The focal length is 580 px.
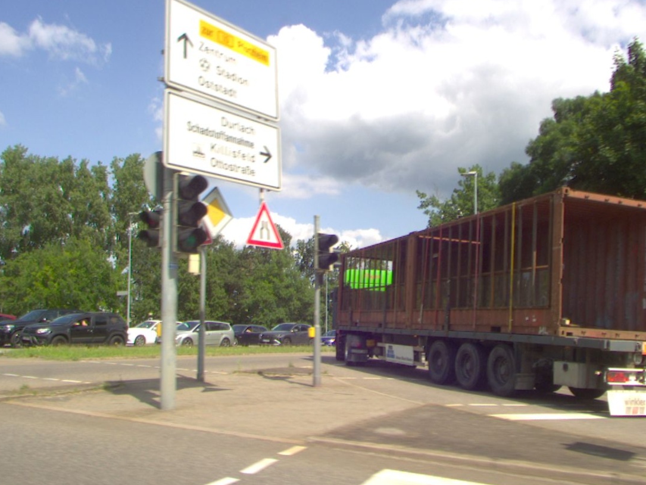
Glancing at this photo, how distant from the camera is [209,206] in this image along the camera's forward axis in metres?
9.27

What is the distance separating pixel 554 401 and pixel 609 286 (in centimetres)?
273

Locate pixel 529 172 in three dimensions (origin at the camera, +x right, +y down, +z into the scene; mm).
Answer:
(9646, -3116, 27332)

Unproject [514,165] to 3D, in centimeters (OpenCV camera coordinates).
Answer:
(934, -358, 2866)

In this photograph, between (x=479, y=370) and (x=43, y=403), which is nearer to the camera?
(x=43, y=403)

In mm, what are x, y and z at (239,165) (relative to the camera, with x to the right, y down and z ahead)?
(-1319, -1159, 9406)

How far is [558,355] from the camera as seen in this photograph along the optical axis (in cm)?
1100

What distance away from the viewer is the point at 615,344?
8.90 m

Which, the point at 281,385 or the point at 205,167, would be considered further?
the point at 281,385

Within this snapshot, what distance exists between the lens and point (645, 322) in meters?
11.3

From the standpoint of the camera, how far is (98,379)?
503 inches

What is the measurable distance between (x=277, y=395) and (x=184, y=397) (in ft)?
5.36

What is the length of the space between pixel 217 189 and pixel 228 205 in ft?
1.39

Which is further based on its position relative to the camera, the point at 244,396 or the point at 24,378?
the point at 24,378

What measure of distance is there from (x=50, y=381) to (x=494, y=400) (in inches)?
352

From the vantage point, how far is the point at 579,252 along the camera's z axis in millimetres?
13248

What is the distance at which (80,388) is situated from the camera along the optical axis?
10.3m

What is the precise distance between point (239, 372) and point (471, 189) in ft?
75.2

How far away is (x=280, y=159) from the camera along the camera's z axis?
10.1 m

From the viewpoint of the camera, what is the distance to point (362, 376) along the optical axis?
16.0 metres

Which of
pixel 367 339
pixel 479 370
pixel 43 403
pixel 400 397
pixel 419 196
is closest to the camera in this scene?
pixel 43 403

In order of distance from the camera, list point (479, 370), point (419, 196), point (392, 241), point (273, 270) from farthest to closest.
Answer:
point (273, 270) > point (419, 196) > point (392, 241) > point (479, 370)

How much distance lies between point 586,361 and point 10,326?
2369 centimetres
